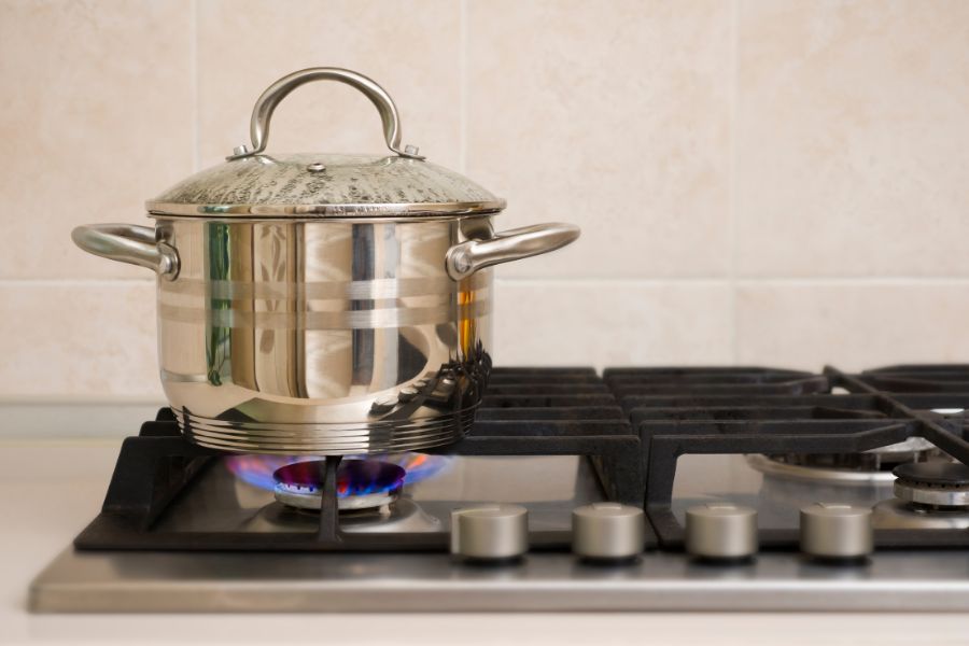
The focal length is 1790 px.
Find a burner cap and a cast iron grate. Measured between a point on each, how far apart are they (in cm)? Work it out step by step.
Burner cap: pixel (349, 483), depth ≈ 106.0 cm
Cast iron grate: pixel (496, 433), depth ≈ 108.5 cm
Difference in the image plane ≈ 9.2 cm
Depth difference = 108.5 − 106.0 = 2.5 cm
Total distance = √(difference in the image plane² + depth difference²) = √(9.2² + 2.5²) = 9.5 cm
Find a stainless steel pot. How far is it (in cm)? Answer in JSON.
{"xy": [322, 292], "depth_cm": 96.9}
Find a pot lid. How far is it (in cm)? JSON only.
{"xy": [323, 174], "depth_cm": 99.1}
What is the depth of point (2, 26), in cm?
139.2
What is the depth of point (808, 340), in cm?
144.6
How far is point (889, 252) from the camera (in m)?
1.44
